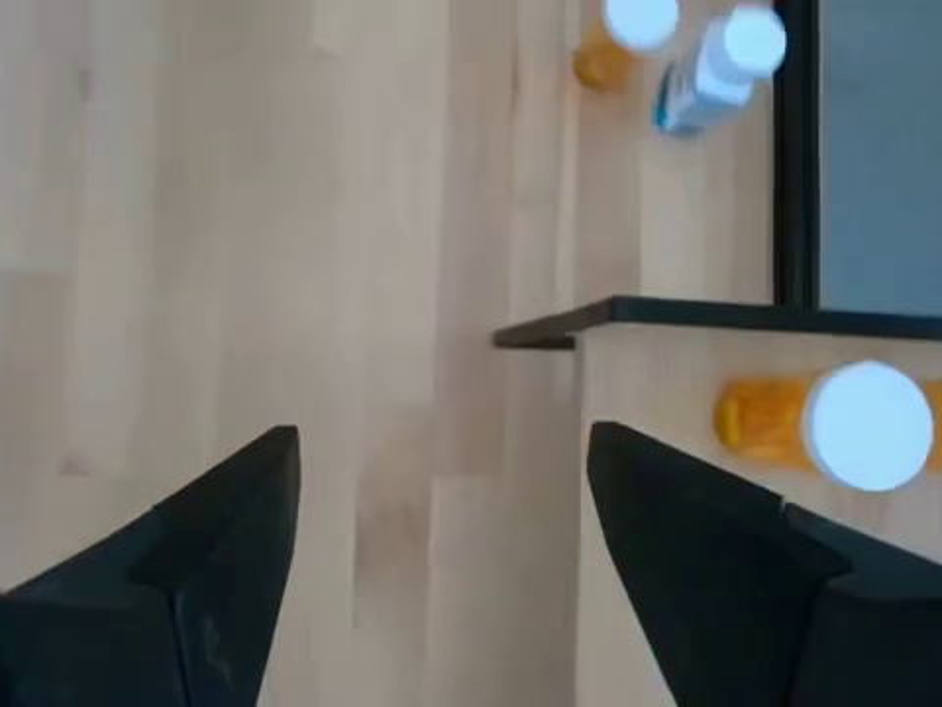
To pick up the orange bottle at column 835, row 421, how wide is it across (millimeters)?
35 millimeters
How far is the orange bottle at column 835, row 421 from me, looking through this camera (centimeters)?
21.7 centimeters
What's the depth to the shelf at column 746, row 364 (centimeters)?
28.3 centimeters
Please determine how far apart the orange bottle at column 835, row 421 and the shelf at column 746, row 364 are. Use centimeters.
6.9 centimeters
